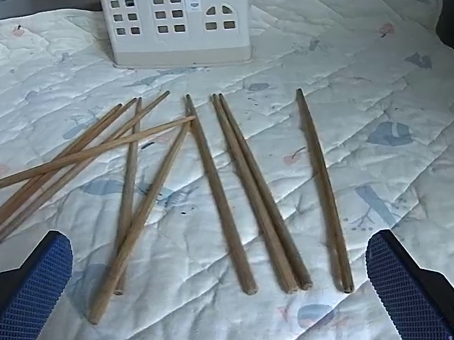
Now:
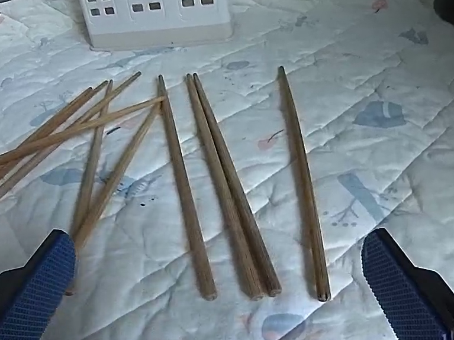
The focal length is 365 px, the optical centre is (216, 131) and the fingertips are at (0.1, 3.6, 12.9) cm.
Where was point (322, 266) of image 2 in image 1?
[346, 264]
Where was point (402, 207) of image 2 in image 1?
[411, 215]
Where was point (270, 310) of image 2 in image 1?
[304, 302]
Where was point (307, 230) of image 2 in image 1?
[331, 234]
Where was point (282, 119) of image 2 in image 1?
[303, 137]
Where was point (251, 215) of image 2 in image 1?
[283, 221]
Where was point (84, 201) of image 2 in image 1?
[127, 210]
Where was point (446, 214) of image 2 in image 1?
[449, 220]
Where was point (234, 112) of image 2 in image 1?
[259, 130]
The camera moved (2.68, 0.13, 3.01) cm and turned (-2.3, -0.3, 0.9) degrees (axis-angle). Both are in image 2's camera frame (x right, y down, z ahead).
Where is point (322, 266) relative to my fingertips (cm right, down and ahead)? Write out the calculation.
In image 1: (346, 264)
Lens distortion: too large to triangulate
Depth ~ 17.9 cm
Right of the camera ~ 5.6 cm
Down from the camera ~ 7.2 cm
From the fingertips = (right, down, depth) - fingertips = (5.6, 7.2, 17.9) - (0.1, 3.6, 12.9) = (5.5, 3.6, 5.0) cm
Between the fingers? no
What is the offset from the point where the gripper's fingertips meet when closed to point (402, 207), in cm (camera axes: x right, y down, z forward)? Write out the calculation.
In image 1: (411, 215)
Lens distortion: too large to triangulate
Depth ~ 20.2 cm
Right of the camera ~ 11.5 cm
Down from the camera ~ 4.7 cm
From the fingertips = (right, down, depth) - fingertips = (11.5, 4.7, 20.2) - (0.1, 3.6, 12.9) = (11.4, 1.1, 7.3) cm
Between the fingers? no
